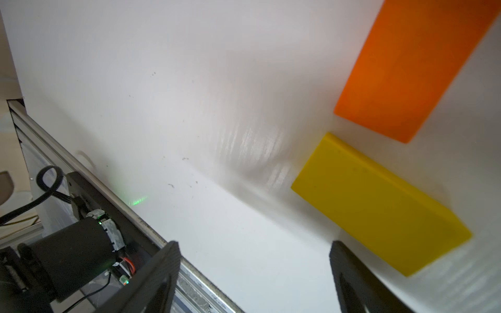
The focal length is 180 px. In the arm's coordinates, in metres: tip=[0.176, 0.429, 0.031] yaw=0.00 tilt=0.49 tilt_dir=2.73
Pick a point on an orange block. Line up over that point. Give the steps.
Orange block: pixel (415, 68)
Where the gripper would land: (267, 229)
Gap right in the image ~ 0.054 m
Gap up in the image ~ 0.085 m
Image right, in the arm's axes = (cos(yaw), sin(yaw)) = (cos(0.00), sin(0.00)) = (1.000, 0.000)
Image up, in the arm's axes = (-sin(yaw), cos(yaw)) = (0.000, 1.000)
Move = gap right * image right + gap up * image up = 0.054 * (1.000, 0.000) + 0.085 * (0.000, 1.000) = (0.054, 0.085) m
New position = tip + move = (0.176, 0.429) + (0.054, 0.085) = (0.230, 0.514) m
Distance to move = sqrt(0.054**2 + 0.085**2) = 0.101 m
Lined up already (within 0.02 m)? 0.101 >= 0.02, so no
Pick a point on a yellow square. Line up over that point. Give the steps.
Yellow square: pixel (380, 206)
Where the gripper would land: (267, 229)
Gap right in the image ~ 0.052 m
Gap up in the image ~ 0.037 m
Image right, in the arm's axes = (cos(yaw), sin(yaw)) = (cos(0.00), sin(0.00)) = (1.000, 0.000)
Image up, in the arm's axes = (-sin(yaw), cos(yaw)) = (0.000, 1.000)
Move = gap right * image right + gap up * image up = 0.052 * (1.000, 0.000) + 0.037 * (0.000, 1.000) = (0.052, 0.037) m
New position = tip + move = (0.176, 0.429) + (0.052, 0.037) = (0.228, 0.466) m
Distance to move = sqrt(0.052**2 + 0.037**2) = 0.064 m
Lined up already (within 0.02 m)? 0.064 >= 0.02, so no
